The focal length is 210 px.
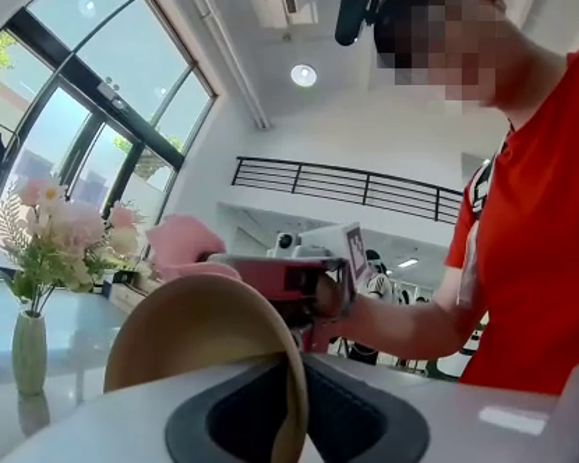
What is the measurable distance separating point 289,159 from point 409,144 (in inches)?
109.01

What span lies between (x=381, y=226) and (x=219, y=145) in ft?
12.311

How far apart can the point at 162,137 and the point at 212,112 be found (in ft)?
4.464

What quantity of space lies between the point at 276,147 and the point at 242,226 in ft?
7.715

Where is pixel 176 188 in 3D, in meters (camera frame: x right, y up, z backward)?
(-2.067, 0.808, -3.602)

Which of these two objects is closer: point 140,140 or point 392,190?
point 140,140

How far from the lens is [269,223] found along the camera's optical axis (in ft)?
18.511

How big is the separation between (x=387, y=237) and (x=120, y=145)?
4883 mm

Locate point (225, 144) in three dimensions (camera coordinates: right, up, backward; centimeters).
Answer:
(-142.3, 196.6, -448.4)

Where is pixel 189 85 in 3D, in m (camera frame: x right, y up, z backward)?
(-1.943, 2.894, -3.512)

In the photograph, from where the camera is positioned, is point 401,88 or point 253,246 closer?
point 401,88

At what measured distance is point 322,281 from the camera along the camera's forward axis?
0.611 feet

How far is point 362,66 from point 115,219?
19.020 ft

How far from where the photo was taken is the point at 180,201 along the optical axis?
3.614 metres

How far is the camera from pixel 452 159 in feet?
13.071

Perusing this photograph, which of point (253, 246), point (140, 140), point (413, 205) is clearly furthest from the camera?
point (253, 246)

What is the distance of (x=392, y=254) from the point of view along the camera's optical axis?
4.910m

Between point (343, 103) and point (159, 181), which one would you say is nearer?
point (159, 181)

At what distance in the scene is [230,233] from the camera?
5383 mm

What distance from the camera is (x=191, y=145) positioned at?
3.845 m

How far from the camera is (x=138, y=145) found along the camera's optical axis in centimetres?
282.4

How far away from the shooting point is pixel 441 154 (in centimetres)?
407.3

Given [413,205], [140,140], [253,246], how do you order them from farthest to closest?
[253,246], [413,205], [140,140]
